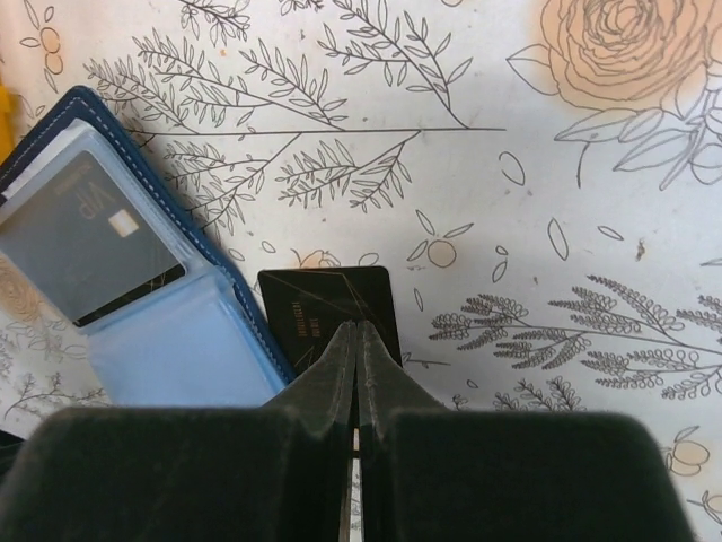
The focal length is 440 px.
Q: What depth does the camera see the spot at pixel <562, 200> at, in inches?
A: 4.9
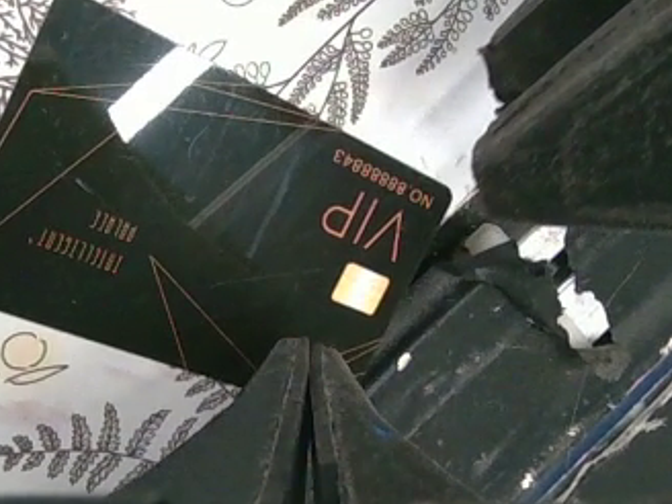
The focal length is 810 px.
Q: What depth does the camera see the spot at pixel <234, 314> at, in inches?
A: 6.1
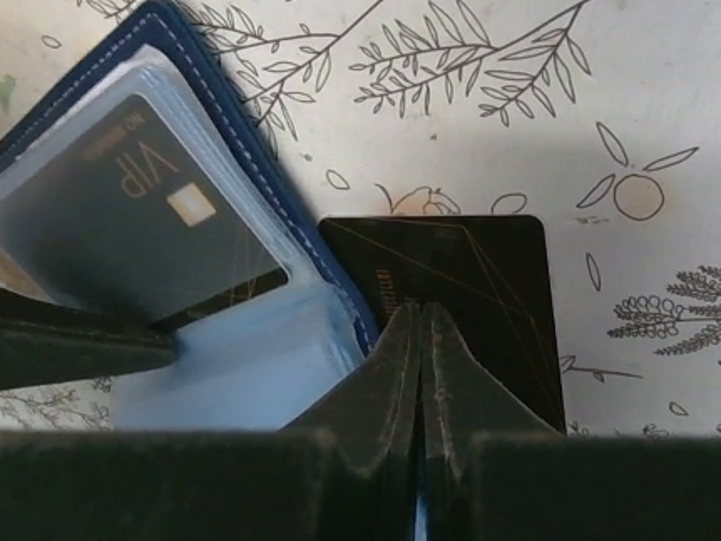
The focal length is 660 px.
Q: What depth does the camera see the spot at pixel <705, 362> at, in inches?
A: 5.0
